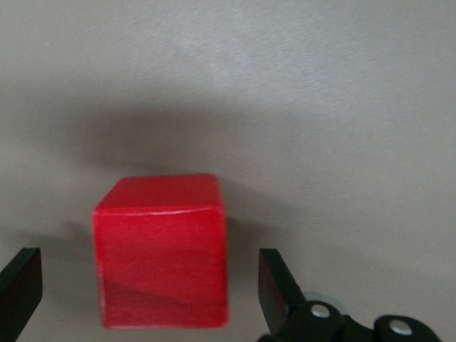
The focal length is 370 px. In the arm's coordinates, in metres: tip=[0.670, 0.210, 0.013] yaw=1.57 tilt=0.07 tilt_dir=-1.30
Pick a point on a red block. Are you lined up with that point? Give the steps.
Red block: pixel (160, 251)
Spot straight below the gripper: (151, 257)
Gap right in the image ≈ 0.009 m
Gap up in the image ≈ 0.021 m
Image right, in the arm's axes = (cos(yaw), sin(yaw)) = (cos(1.57), sin(1.57)) = (0.001, 1.000)
Image up, in the arm's axes = (-sin(yaw), cos(yaw)) = (-1.000, 0.001)
Move = gap right * image right + gap up * image up = 0.009 * (0.001, 1.000) + 0.021 * (-1.000, 0.001) = (-0.021, 0.009) m
Goal = tip + move = (0.670, 0.210) + (-0.021, 0.009) = (0.649, 0.219) m
Distance to move = sqrt((-0.021)^2 + 0.009^2) = 0.023 m
Lined up (within 0.02 m)? 0.023 >= 0.02, so no
